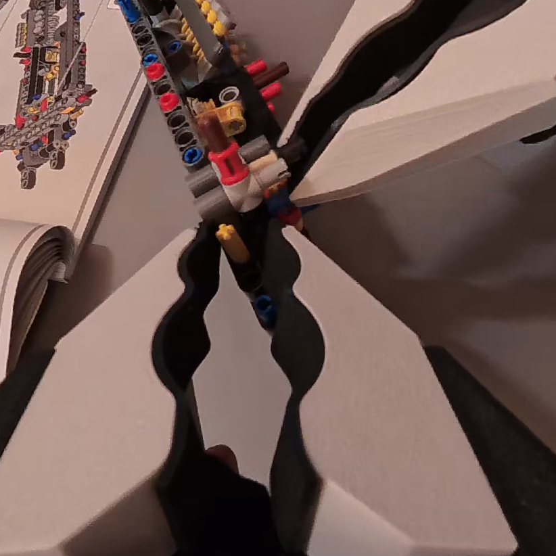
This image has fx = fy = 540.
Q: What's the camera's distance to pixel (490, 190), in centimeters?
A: about 23.1 centimeters
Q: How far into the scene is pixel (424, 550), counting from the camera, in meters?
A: about 0.064 meters
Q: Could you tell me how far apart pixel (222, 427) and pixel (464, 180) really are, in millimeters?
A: about 142 millimeters
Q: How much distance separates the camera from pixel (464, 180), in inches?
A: about 9.2 inches
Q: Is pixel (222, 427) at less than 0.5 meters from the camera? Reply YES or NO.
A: YES
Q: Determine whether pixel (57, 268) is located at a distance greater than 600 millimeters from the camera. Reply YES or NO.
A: NO
